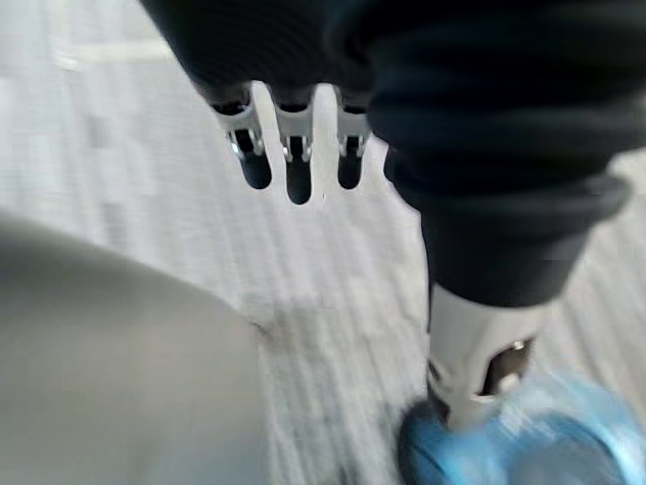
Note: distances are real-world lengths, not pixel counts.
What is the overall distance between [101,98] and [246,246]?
0.408 m

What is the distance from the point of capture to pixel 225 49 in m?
0.064

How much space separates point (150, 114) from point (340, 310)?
1.760 ft

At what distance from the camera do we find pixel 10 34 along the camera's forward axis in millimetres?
631

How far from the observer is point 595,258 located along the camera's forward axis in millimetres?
710

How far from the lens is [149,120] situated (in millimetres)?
626

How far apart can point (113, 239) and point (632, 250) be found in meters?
1.147

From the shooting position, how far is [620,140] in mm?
40

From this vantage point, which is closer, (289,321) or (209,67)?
(209,67)

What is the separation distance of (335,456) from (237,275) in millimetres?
353

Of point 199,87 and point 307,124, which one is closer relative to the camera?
point 199,87

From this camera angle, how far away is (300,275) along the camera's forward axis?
58.5 centimetres

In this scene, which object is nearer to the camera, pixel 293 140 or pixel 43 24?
pixel 293 140

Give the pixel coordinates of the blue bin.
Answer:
(527, 448)

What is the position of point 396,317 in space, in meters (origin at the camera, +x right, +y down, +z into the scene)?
(0.143, 0.147, 0.593)

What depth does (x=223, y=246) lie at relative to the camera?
1.891 feet

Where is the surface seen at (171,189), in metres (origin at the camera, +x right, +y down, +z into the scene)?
(-0.284, -0.098, 0.593)

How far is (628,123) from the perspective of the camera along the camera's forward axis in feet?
0.129
